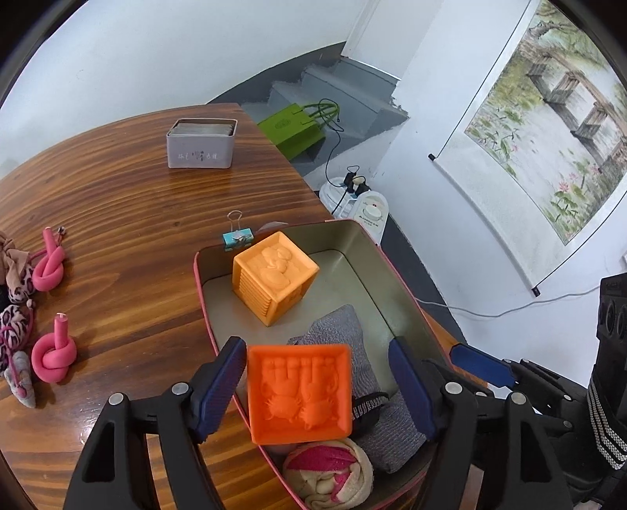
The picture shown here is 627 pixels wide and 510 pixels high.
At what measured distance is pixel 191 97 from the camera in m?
1.166

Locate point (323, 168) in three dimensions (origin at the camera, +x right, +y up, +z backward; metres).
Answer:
(0.031, 0.557, -1.164)

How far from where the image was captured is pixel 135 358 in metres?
0.163

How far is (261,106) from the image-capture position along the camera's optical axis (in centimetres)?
144.4

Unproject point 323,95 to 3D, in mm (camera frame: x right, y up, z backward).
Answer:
(43, 1156, -1235)

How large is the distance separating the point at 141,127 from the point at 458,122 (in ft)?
3.849

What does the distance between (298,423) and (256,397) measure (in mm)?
25

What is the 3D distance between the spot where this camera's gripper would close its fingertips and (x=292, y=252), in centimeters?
10.1

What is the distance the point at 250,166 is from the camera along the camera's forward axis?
35.9 centimetres

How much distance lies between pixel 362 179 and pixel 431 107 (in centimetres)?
54.8

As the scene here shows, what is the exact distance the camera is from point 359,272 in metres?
0.287

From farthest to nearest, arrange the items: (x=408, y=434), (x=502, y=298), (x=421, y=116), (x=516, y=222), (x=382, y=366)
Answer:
(x=421, y=116) → (x=502, y=298) → (x=516, y=222) → (x=382, y=366) → (x=408, y=434)

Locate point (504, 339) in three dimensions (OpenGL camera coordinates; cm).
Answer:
(83.4, -28.6, -81.2)

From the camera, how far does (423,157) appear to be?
3.368 ft

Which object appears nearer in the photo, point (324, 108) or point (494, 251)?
point (494, 251)

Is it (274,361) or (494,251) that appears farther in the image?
(494,251)

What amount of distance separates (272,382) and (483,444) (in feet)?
0.332

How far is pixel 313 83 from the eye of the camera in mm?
1289

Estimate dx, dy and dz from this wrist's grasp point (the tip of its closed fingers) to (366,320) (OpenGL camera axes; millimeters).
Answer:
(55, -15, -129)

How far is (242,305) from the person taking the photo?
22.4 centimetres

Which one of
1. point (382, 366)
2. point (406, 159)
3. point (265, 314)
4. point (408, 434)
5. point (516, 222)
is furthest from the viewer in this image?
point (406, 159)

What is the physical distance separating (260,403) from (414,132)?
1.331 metres

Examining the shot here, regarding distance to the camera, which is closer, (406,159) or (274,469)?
(274,469)

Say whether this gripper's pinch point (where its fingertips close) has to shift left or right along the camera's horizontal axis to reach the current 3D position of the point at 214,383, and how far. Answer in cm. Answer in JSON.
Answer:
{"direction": "left", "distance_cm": 3.8}

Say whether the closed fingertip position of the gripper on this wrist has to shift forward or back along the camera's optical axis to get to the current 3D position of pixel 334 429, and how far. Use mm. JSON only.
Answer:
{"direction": "back", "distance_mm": 23}

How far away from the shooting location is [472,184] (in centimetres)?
83.4

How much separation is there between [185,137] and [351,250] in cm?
28.9
